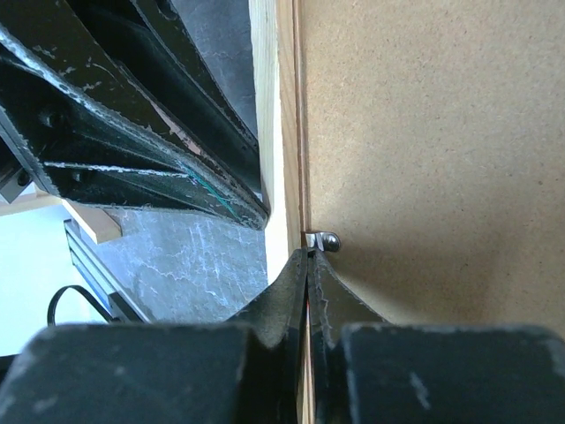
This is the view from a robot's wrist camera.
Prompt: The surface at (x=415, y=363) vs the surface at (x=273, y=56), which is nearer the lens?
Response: Should be the surface at (x=415, y=363).

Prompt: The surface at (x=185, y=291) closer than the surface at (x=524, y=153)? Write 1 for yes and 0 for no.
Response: 0

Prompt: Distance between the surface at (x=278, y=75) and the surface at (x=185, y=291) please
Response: It comes to 8.2 inches.

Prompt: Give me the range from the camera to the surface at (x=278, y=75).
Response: Somewhere near 5.3 inches.

